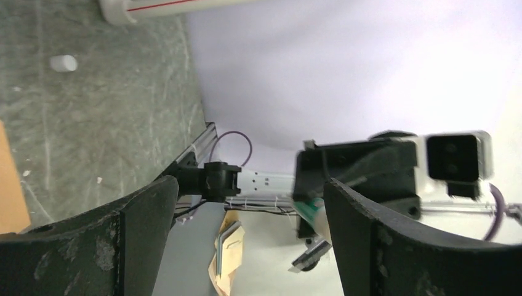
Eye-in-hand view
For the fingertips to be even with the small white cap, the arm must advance 8.2 inches.
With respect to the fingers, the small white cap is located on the left.
